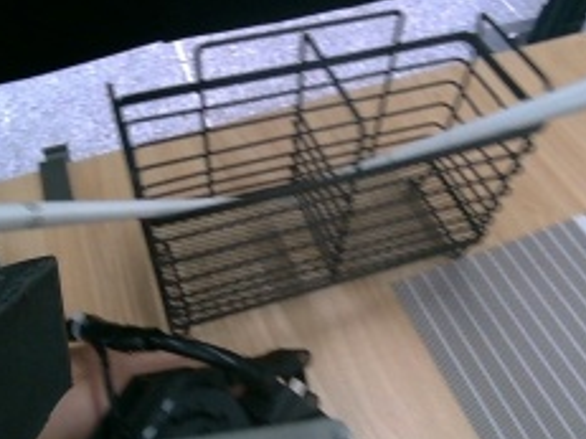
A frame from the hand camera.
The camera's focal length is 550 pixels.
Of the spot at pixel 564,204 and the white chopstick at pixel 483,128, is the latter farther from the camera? nope
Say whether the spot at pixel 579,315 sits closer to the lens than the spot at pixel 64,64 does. yep
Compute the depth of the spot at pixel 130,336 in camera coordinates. 21.8 centimeters
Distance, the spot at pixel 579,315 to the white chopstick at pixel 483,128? 15.8 centimeters
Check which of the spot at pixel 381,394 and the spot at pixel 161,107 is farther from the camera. the spot at pixel 161,107
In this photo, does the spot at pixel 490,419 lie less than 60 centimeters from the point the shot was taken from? yep
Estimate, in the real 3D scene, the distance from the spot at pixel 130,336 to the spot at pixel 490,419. 21.1 centimeters
